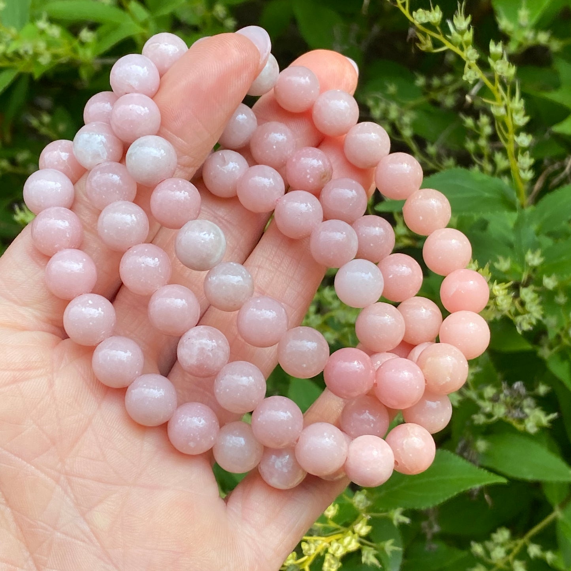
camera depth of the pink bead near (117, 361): 0.184 metres
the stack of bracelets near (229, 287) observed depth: 0.191 metres
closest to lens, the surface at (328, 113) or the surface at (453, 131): The surface at (328, 113)
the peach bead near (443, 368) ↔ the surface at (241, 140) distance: 0.067 metres
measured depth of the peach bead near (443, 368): 0.188 metres
